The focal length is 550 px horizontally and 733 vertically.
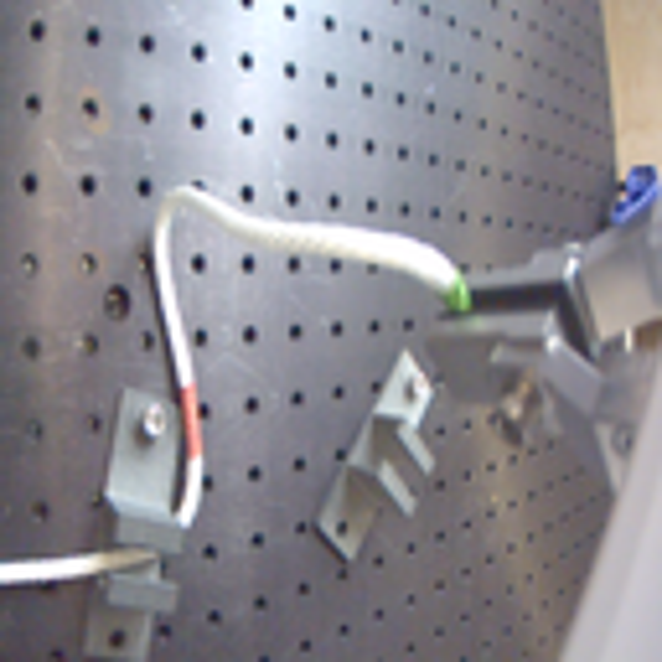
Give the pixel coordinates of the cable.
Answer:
(287, 245)

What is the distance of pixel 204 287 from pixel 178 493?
0.07m

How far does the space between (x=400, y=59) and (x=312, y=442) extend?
0.573 ft

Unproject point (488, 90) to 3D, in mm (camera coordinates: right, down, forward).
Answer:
(106, -128, 354)

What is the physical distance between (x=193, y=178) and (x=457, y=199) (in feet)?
0.56

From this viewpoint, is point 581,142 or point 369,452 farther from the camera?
point 581,142

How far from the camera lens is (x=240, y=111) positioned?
0.25m

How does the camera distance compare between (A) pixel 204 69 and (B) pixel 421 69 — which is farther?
(B) pixel 421 69

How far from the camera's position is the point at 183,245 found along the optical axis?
0.23 meters

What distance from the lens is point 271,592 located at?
0.843 ft

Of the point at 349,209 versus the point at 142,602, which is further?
the point at 349,209

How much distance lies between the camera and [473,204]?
342mm

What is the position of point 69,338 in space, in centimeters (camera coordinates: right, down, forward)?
(-10.8, 0.1, 20.3)

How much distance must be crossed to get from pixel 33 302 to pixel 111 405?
0.150ft

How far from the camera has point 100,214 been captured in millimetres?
210

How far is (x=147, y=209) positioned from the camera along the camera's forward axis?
0.22 meters

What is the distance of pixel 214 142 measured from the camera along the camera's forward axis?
24.0 centimetres

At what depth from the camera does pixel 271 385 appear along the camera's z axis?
0.846ft
